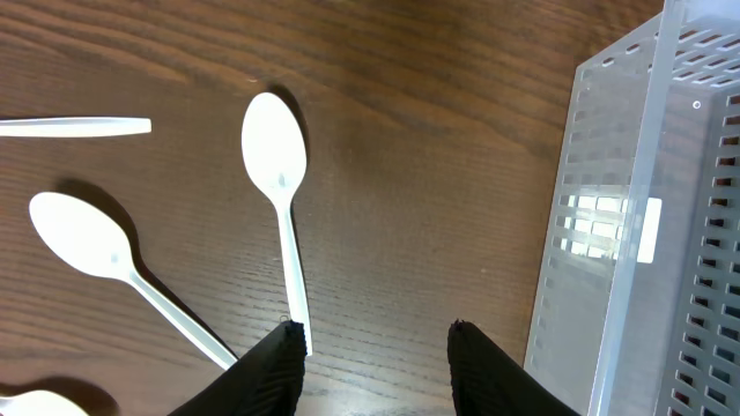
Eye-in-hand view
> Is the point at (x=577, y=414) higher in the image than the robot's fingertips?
no
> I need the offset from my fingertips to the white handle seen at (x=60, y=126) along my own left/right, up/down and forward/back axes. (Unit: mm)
189 millimeters left, 18 millimeters up, 153 millimeters forward
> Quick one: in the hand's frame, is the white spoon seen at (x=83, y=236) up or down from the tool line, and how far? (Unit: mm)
41 millimeters down
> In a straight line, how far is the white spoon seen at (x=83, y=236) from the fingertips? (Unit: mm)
216 millimeters
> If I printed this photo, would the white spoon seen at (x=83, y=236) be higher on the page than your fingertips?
yes
